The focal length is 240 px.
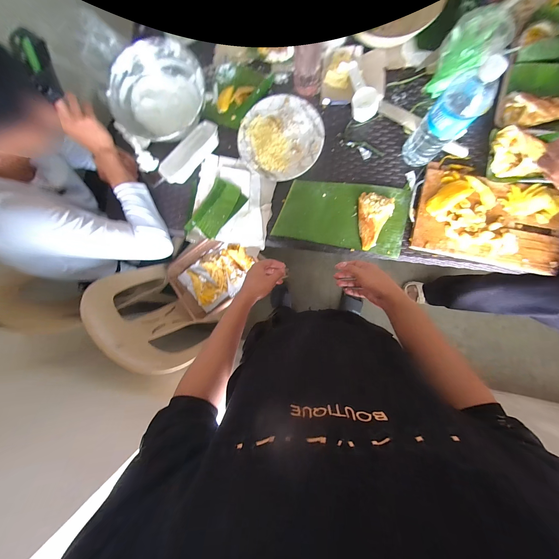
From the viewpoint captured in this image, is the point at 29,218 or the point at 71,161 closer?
the point at 29,218

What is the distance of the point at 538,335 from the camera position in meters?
1.136

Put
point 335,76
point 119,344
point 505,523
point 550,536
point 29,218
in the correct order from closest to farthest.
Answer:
point 550,536 → point 505,523 → point 29,218 → point 335,76 → point 119,344

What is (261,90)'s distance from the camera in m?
0.627

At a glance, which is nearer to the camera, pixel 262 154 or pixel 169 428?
pixel 169 428

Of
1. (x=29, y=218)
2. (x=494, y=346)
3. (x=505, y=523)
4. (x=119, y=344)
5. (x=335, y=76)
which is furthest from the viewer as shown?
(x=494, y=346)

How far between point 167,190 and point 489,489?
817 mm

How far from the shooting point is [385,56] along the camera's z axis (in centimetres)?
58.8

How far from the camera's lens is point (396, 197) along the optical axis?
616 millimetres

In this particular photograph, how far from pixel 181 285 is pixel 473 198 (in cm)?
95.7

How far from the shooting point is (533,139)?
527 mm

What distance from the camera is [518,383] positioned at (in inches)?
47.73

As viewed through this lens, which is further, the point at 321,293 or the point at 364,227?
the point at 321,293

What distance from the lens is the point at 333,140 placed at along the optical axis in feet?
2.065

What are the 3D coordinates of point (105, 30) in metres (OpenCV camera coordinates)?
(-0.400, -0.572, 0.551)

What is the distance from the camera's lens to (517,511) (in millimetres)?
224

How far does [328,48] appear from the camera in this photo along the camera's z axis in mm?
606

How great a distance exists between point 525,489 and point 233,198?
69.1 cm

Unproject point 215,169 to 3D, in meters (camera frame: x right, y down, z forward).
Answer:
(-0.174, -0.298, 0.648)

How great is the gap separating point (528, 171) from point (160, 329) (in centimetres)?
107.1

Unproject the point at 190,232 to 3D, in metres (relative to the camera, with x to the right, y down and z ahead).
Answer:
(-0.239, -0.126, 0.641)

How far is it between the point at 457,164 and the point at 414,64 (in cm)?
27.8

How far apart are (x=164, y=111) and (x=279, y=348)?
2.241 feet
